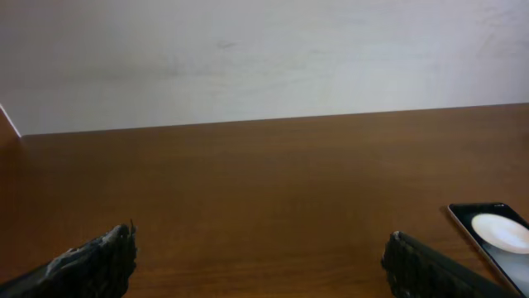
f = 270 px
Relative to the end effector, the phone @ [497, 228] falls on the right.
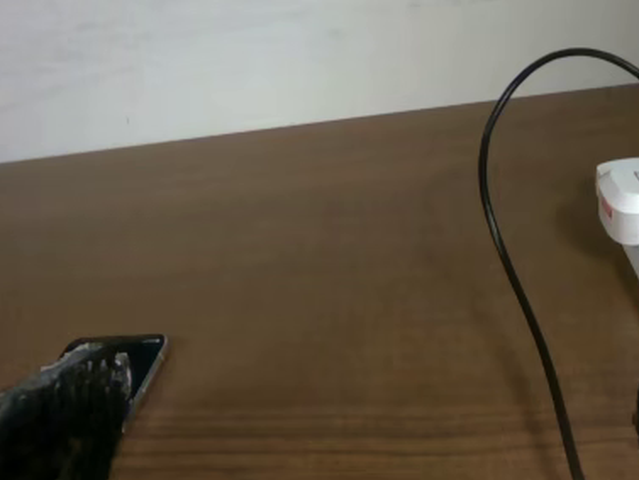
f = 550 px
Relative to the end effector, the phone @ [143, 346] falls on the left.
